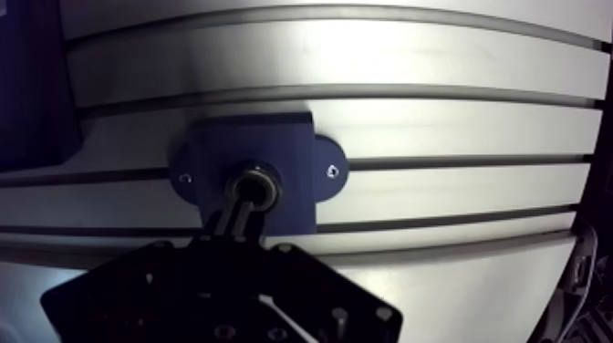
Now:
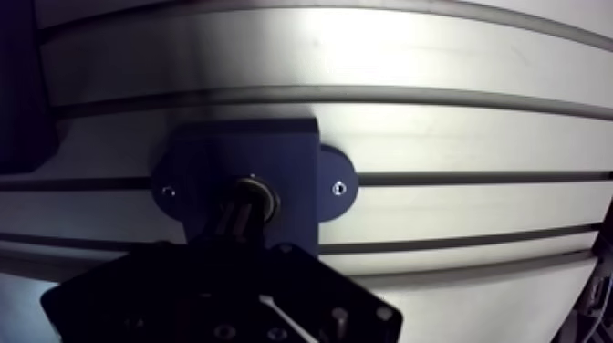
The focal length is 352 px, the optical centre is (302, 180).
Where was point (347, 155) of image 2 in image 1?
[338, 143]
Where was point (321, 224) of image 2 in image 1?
[318, 204]
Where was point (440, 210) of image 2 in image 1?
[421, 191]
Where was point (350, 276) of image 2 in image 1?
[345, 254]
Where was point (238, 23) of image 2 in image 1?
[242, 34]
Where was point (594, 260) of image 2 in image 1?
[573, 239]
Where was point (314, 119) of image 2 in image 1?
[309, 113]
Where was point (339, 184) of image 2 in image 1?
[332, 168]
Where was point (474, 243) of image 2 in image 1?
[456, 222]
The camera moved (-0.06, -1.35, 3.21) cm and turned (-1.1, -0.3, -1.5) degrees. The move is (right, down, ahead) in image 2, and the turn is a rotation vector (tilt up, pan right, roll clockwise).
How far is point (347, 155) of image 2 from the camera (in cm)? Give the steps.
In image 1: (338, 143)
Lens distortion: small
Corrected for the turn = (338, 143) rotated by (1.1, 0.3, 1.5) degrees = (341, 137)
Shift in y = 137 − 155 = -18 px
Pixels from centre = 137 − 180 = -43 px
Depth = (focal length × move down − pixels from centre × move ahead) ÷ shift = (352 × (-1.35) − (-43) × 3.21) ÷ (-18) = (-475.2 − (-138.03)) ÷ (-18) = -337.17 ÷ (-18) = 18.7 cm
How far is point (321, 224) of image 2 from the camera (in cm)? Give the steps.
In image 1: (318, 204)
Lens distortion: small
Corrected for the turn = (318, 204) rotated by (1.1, 0.3, 1.5) degrees = (319, 198)
Shift in y = 198 − 224 = -26 px
Pixels from centre = 198 − 180 = 18 px
Depth = (focal length × move down − pixels from centre × move ahead) ÷ shift = (352 × (-1.35) − 18 × 3.21) ÷ (-26) = (-475.2 − 57.78) ÷ (-26) = -532.98 ÷ (-26) = 20.5 cm
